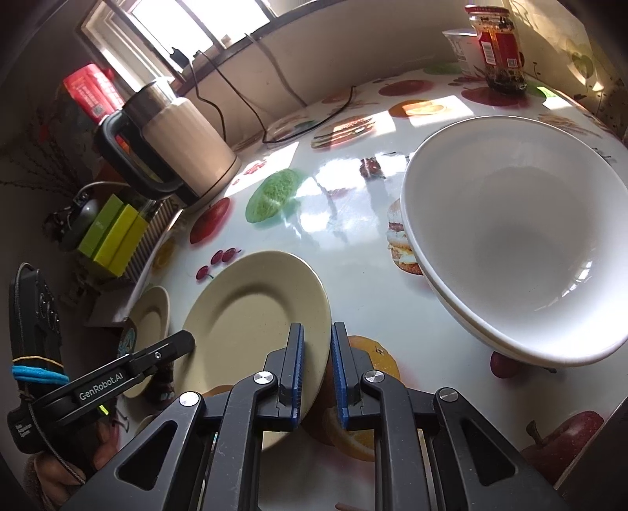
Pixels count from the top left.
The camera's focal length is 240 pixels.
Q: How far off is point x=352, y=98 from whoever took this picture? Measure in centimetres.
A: 35.2 cm
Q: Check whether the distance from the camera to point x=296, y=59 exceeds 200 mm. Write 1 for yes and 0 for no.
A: 1
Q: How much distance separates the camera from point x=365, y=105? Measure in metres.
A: 0.308 m
